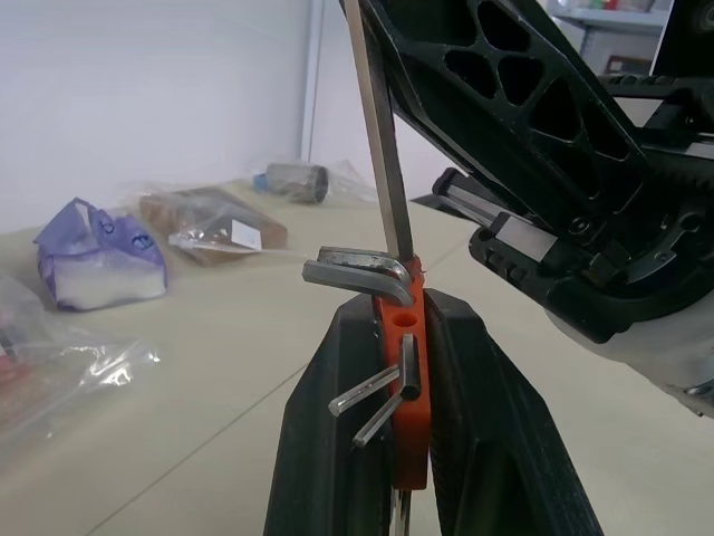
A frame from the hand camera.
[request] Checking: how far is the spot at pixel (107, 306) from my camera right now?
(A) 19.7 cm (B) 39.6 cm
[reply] B
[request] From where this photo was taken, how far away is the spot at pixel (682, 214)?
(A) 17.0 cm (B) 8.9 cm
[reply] B
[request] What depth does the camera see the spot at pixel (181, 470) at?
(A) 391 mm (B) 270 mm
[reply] B
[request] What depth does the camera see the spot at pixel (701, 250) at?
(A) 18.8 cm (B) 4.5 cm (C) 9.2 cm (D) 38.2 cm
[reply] C
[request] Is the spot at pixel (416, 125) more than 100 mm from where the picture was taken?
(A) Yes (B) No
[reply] B
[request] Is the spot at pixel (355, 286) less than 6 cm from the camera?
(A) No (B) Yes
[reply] A
